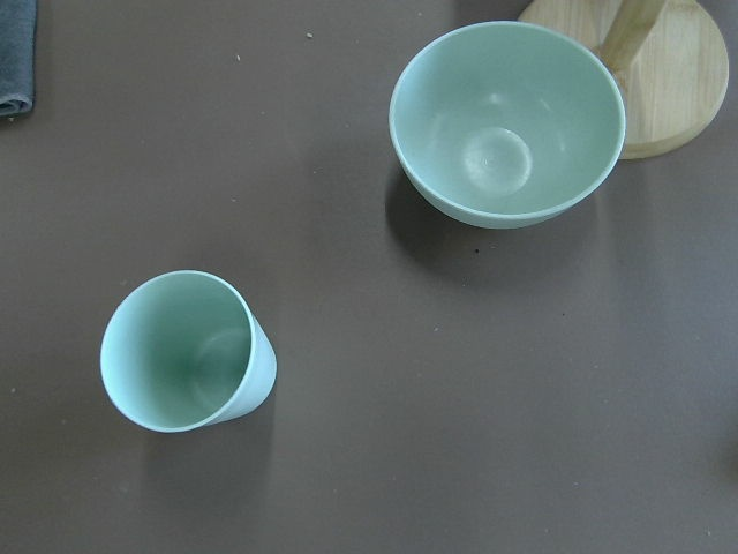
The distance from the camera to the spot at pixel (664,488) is 29.5 cm.
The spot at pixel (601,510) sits 29.4 cm from the camera.
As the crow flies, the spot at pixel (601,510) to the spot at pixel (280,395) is 19.4 cm.
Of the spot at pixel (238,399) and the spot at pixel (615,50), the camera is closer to the spot at pixel (238,399).
